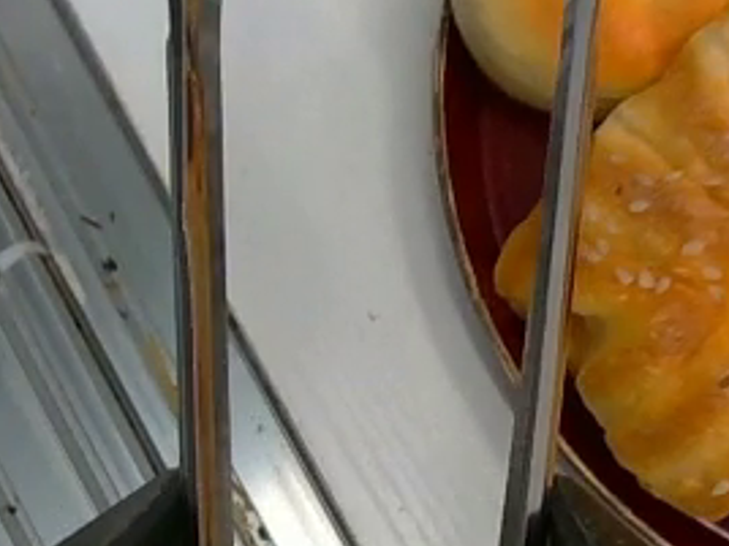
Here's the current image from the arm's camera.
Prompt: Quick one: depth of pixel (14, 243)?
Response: 35.2 centimetres

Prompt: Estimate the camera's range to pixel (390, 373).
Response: 31.6 centimetres

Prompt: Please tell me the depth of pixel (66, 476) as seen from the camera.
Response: 33.8 centimetres

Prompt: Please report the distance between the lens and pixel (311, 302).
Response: 32.3 centimetres

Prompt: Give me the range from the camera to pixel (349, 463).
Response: 31.5 centimetres

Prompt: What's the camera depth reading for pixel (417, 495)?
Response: 31.0 centimetres

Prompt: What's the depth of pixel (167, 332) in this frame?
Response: 34.9 centimetres

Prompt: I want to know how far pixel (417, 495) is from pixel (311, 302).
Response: 6.6 centimetres

